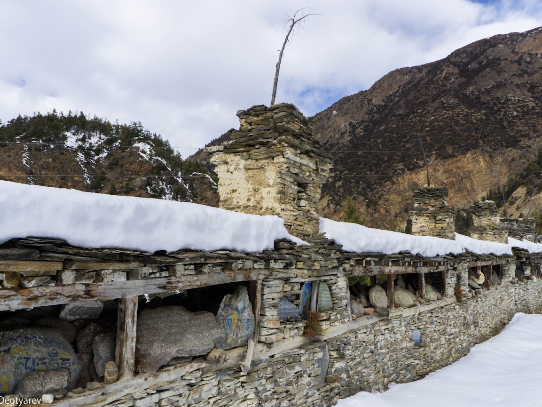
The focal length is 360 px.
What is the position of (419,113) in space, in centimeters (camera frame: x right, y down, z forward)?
(2381, -1444, 5709)

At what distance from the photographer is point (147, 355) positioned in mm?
3934

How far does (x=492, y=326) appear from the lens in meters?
13.0

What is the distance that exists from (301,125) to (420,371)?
6.73 m

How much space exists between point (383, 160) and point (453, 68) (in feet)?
93.3

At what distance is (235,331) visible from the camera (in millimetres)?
4833

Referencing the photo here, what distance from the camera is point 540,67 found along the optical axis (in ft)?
193

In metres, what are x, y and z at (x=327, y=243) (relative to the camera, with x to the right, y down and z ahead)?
(1.00, 0.71, 6.29)

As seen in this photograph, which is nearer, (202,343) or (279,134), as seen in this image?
(202,343)

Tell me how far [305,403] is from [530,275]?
17.2 m

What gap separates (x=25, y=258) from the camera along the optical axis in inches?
110

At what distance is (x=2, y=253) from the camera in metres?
2.66

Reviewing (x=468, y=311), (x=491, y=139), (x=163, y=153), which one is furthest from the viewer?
(x=491, y=139)

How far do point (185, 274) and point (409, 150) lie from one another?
172 feet

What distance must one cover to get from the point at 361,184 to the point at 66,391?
49423mm

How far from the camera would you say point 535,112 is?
5177cm

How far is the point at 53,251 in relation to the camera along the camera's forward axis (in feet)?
9.82

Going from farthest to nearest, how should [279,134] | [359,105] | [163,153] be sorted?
[359,105] > [163,153] > [279,134]

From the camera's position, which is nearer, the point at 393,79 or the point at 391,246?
the point at 391,246

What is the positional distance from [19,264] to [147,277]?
1.20 m

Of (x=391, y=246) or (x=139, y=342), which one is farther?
(x=391, y=246)

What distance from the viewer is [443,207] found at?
12.5m

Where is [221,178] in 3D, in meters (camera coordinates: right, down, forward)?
(-0.92, -0.47, 6.70)
